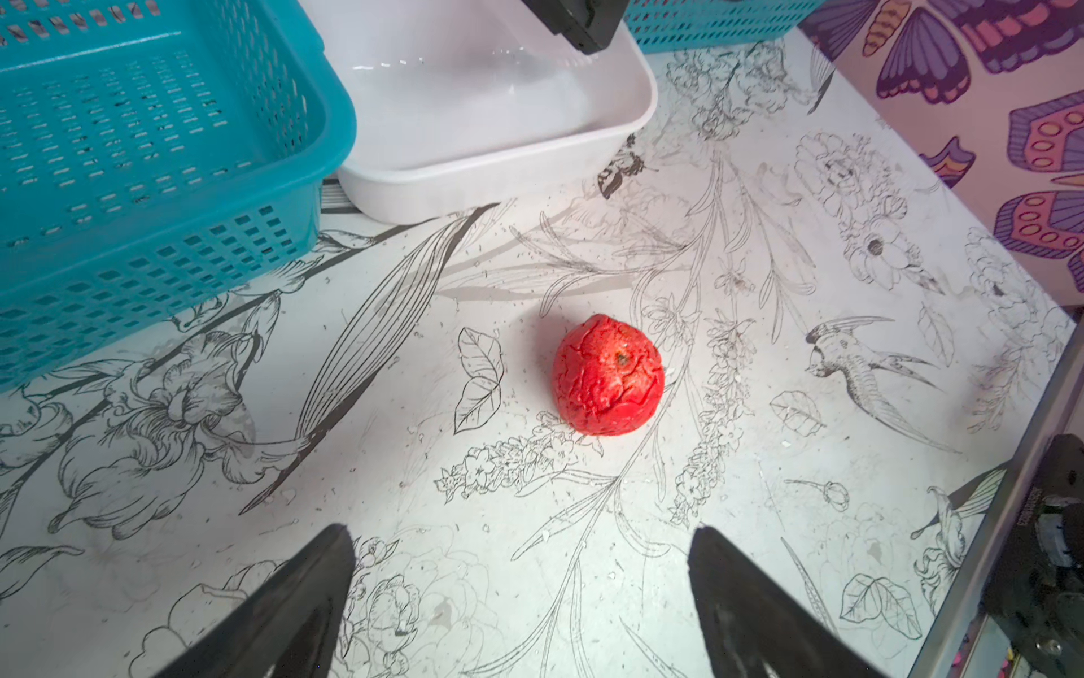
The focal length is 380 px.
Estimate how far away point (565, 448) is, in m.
0.249
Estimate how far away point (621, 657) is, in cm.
21.9
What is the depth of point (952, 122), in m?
0.453
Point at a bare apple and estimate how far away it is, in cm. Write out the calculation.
Location: (608, 375)
Endpoints: (585, 434), (629, 325)
Size in pixels = √((629 - 585)² + (434 - 325)²) = 118 px
True size ≈ 6.4 cm
Depth = focal length × true size / size in pixels = 380 × 6.4 / 118 = 20.6 cm
